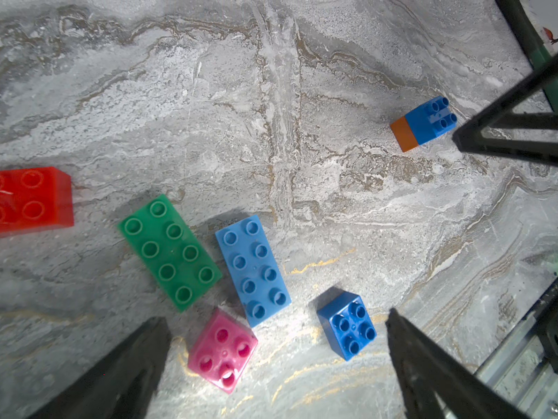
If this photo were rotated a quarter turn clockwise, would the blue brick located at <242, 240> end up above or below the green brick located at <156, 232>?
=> Below.
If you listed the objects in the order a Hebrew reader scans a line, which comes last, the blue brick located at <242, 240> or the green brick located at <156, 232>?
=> The green brick.
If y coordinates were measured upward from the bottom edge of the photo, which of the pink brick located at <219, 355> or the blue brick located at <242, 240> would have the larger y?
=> The blue brick.
